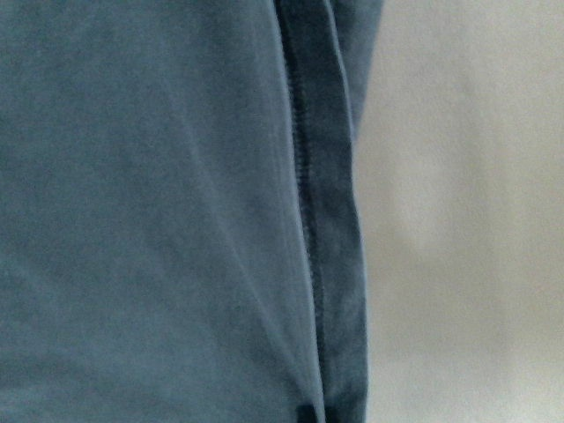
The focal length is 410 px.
Tell me the distance between the spot at pixel (101, 250) and the spot at pixel (340, 400). Report lengths in centimeters. Roughly is fine. Answer in a sentence.
In the real scene, the spot at pixel (101, 250) and the spot at pixel (340, 400) are separated by 11 cm, point to point.
Tell me the distance between the spot at pixel (3, 330) and the spot at pixel (279, 252). Report lengths in centimeters. Roughly is fine. Answer in a sentence.
In the real scene, the spot at pixel (3, 330) and the spot at pixel (279, 252) are separated by 12 cm, point to point.
Tell me the distance between the spot at pixel (183, 370) and the spot at pixel (354, 189). Report lengths in centimeters. Roughly is fine. Answer in a sentence.
In the real scene, the spot at pixel (183, 370) and the spot at pixel (354, 189) are separated by 10 cm, point to point.
What is the distance between the camera and the spot at pixel (3, 330)? Report lengths in centimeters. Roughly is fine. Answer in a sentence.
The depth of the spot at pixel (3, 330) is 17 cm.
From the camera's point of view, is the spot at pixel (183, 370) more than 6.6 cm away?
Yes
